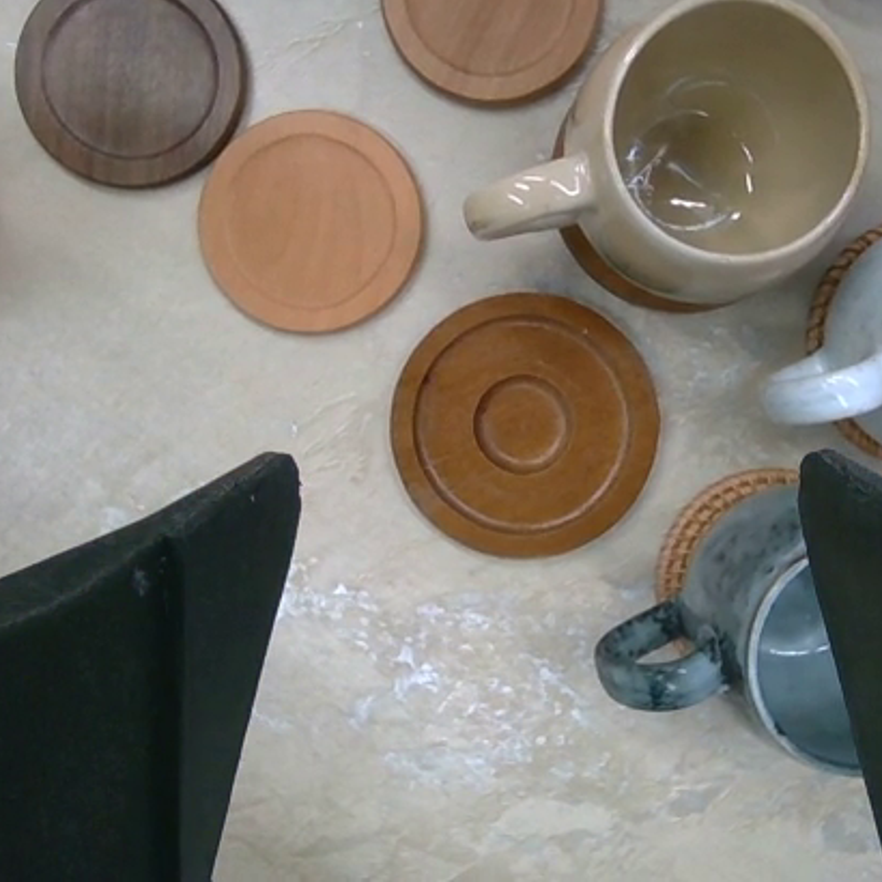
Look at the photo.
For the tan cup at x=708, y=171, the width is 101 millimetres.
From where the picture was taken, the tan cup at x=708, y=171 is about 344 millimetres away.
